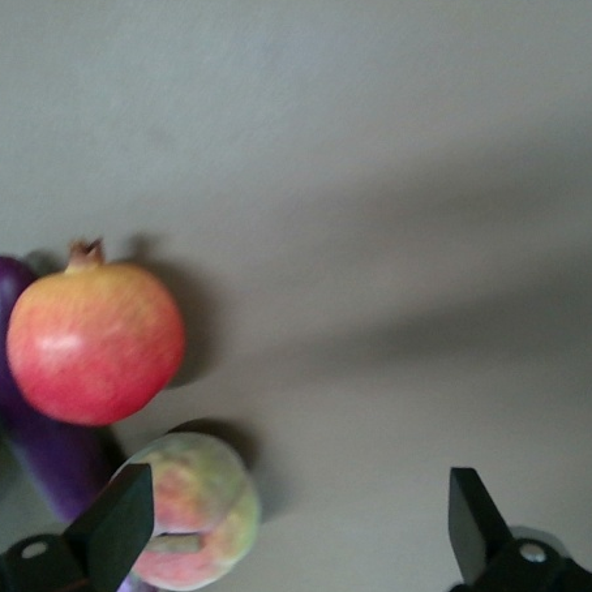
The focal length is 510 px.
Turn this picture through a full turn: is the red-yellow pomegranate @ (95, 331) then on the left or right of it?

left

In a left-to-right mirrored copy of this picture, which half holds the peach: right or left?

right

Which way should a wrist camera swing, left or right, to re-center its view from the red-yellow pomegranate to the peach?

right

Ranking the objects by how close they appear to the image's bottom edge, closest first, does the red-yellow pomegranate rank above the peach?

no

